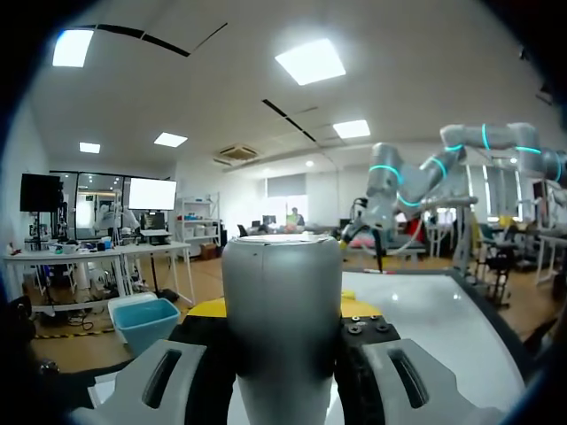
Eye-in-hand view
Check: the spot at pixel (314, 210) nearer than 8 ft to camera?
No.
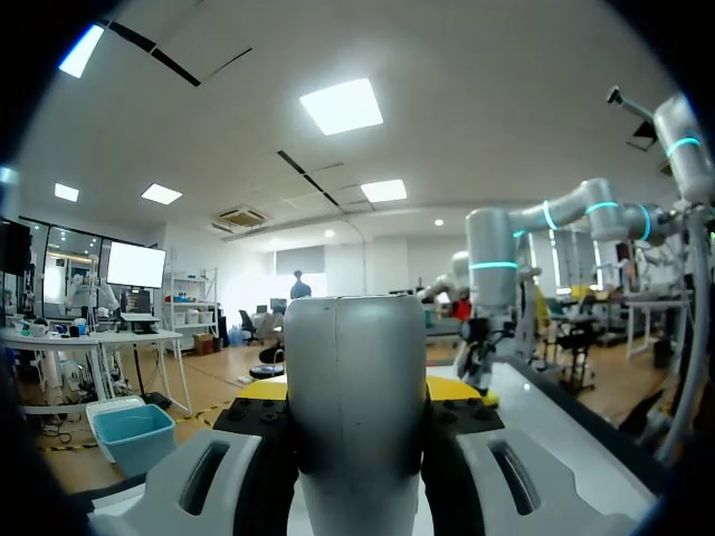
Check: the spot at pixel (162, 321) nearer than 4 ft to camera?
No.
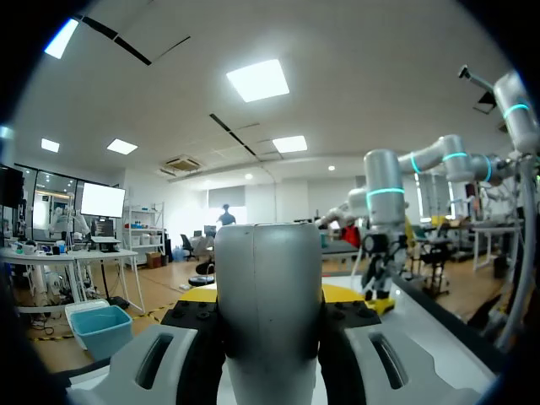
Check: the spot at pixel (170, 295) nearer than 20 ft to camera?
Yes.
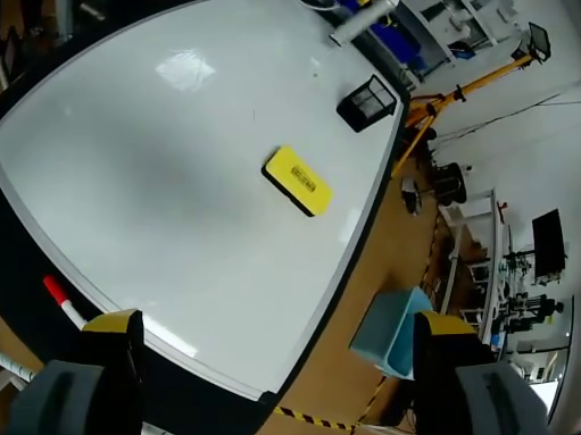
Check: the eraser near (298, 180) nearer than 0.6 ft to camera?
No.
